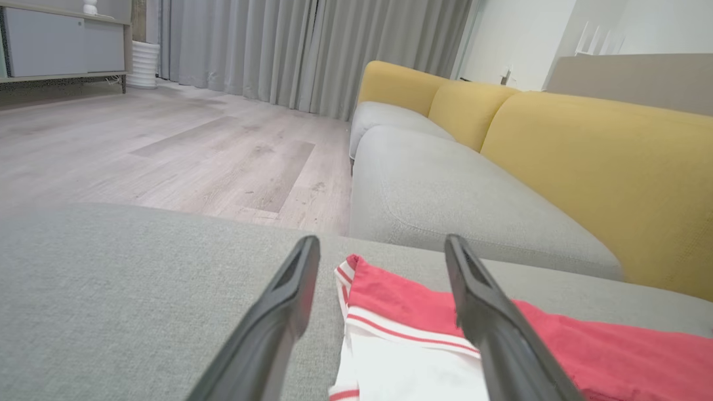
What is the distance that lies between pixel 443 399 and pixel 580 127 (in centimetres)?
106.3

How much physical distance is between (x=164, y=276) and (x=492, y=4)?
3300mm

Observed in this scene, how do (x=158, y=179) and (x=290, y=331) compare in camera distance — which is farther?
(x=158, y=179)

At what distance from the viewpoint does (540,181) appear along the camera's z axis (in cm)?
106.6

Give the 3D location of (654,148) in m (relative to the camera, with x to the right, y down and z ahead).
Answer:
(0.695, -0.124, 0.686)

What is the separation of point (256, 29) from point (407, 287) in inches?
148.22

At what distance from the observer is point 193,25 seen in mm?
3350

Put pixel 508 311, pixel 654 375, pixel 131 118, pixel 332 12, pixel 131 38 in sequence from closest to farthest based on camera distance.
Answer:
pixel 508 311 → pixel 654 375 → pixel 131 118 → pixel 131 38 → pixel 332 12

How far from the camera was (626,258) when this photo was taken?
67.6cm

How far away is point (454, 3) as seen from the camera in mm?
3319

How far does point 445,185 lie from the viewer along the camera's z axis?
29.46 inches

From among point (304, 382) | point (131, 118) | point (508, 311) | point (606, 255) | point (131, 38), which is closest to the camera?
point (508, 311)

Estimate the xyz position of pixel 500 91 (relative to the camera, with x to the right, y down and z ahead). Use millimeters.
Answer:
(756, -574, 1655)

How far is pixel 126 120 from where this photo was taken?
190.8 cm

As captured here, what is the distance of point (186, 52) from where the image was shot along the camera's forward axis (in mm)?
3425

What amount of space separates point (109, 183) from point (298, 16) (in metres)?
2.822

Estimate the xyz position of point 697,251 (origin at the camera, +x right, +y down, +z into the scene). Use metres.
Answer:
(0.685, 0.101, 0.566)

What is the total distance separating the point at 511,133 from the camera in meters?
1.361

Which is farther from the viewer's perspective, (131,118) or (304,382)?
(131,118)

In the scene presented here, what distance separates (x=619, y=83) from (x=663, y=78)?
19.9cm

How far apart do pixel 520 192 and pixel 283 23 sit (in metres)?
3.281

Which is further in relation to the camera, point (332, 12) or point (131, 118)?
point (332, 12)

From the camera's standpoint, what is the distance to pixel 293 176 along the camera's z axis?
1.656 metres
